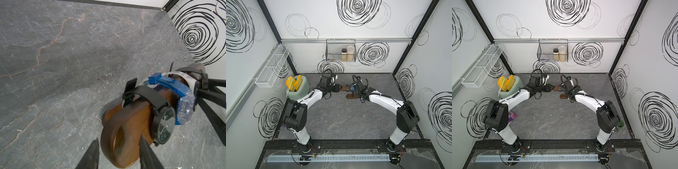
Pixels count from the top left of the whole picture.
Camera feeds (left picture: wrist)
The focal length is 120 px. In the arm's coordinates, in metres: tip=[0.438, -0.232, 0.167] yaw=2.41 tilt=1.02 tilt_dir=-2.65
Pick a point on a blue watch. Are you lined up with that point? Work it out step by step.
Blue watch: at (184, 106)
Spot straight below the gripper: (115, 144)
Error right in the image ~ 0.091 m
Error up in the image ~ 0.038 m
Image right, in the arm's axes = (cos(yaw), sin(yaw)) = (cos(2.41), sin(2.41)) = (-0.744, 0.668)
Image up, in the arm's axes = (-sin(yaw), cos(yaw)) = (-0.668, -0.744)
Move = error right * image right + error up * image up = 0.091 * (-0.744, 0.668) + 0.038 * (-0.668, -0.744) = (-0.093, 0.033) m
New position = tip + move = (0.438, -0.232) + (-0.093, 0.033) = (0.345, -0.199) m
Distance to move = sqrt((-0.093)**2 + 0.033**2) = 0.099 m
Lined up (within 0.02 m)? 0.099 >= 0.02, so no
